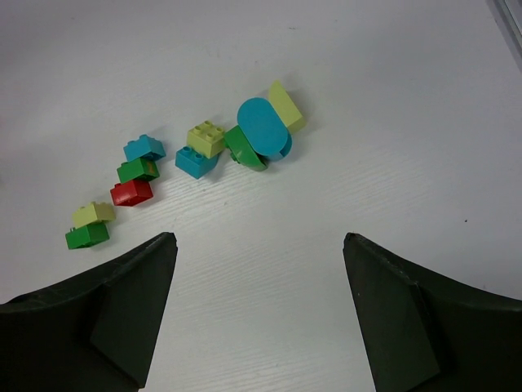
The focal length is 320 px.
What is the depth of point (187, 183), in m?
0.366
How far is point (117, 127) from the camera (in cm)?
39.3
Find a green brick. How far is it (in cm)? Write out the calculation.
Position in the image: (139, 169)
Edge pixels: (118, 171), (156, 168)
Apparent size = √((156 - 118)² + (171 - 168)²) = 38 px
Physical size ≈ 4.2 cm
Distance from the camera = focal length × physical size / apparent size = 320 × 4.2 / 38 = 35.4 cm
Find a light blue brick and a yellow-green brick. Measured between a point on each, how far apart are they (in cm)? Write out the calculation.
Light blue brick: at (192, 162), depth ≈ 32.9 cm
Yellow-green brick: at (95, 212), depth ≈ 35.7 cm
Offset in the image plane ≈ 12.7 cm
Depth offset = 35.7 - 32.9 = 2.8 cm
Distance = √(offset in the image plane² + depth offset²) = √(12.7² + 2.8²) = 13.0 cm
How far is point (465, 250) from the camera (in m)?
0.294
